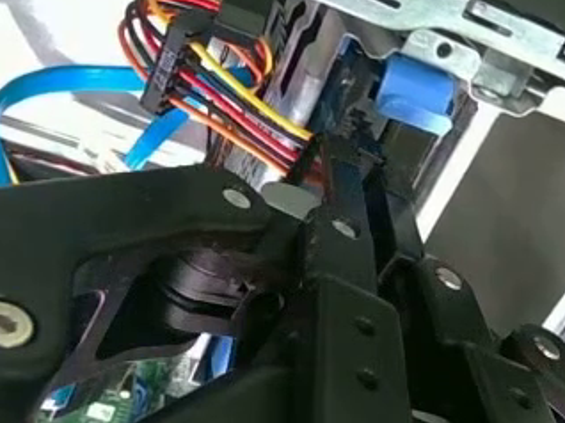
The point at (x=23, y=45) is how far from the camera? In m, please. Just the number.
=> 0.302
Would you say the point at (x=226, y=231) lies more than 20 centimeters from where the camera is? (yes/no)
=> No
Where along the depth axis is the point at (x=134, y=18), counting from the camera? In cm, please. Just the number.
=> 16.9
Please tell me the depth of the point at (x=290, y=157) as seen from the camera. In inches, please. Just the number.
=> 6.3
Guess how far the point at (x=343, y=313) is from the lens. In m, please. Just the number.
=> 0.091
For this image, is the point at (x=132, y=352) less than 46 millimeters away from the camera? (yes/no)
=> No
